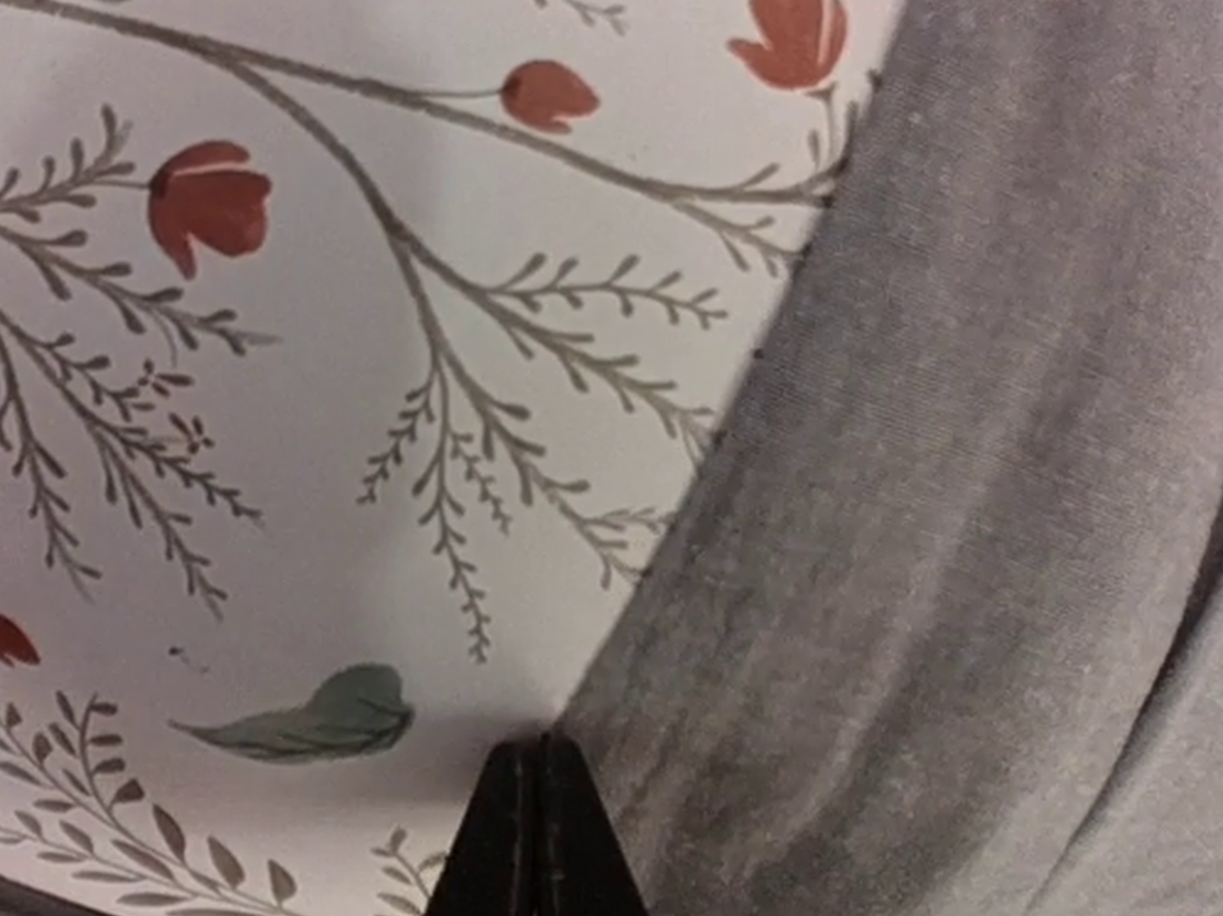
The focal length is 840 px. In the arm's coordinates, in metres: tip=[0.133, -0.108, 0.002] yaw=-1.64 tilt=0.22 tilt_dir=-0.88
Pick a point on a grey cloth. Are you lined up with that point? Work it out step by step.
Grey cloth: pixel (961, 671)
Where the gripper would land: (532, 768)
Error right in the image ~ 0.056 m
Error up in the image ~ 0.009 m
Image right, in the arm's axes = (cos(yaw), sin(yaw)) = (cos(-1.64), sin(-1.64)) = (-0.069, -0.998)
Image up, in the arm's axes = (-sin(yaw), cos(yaw)) = (0.998, -0.069)
Move = error right * image right + error up * image up = 0.056 * (-0.069, -0.998) + 0.009 * (0.998, -0.069) = (0.005, -0.057) m
New position = tip + move = (0.133, -0.108) + (0.005, -0.057) = (0.138, -0.165) m
Distance to move = sqrt(0.005**2 + (-0.057)**2) = 0.057 m
Lined up (within 0.02 m)? 0.057 >= 0.02, so no
